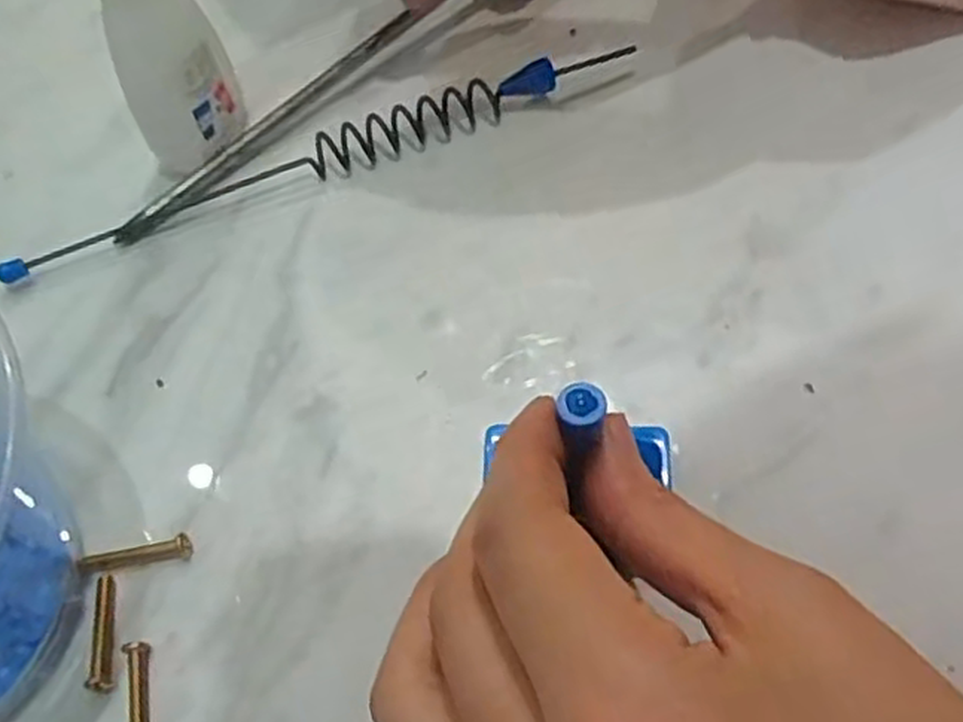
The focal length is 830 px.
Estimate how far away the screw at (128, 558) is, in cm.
19.7
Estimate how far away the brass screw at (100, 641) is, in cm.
18.9
